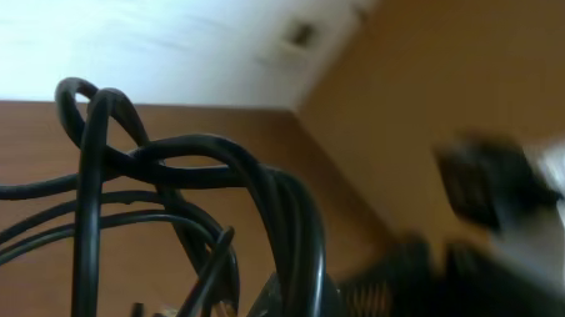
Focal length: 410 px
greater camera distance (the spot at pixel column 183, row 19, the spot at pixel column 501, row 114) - the spot at pixel column 501, row 114
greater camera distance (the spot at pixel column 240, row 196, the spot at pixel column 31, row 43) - the spot at pixel column 240, row 196
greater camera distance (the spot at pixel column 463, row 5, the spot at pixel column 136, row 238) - the spot at pixel column 463, row 5
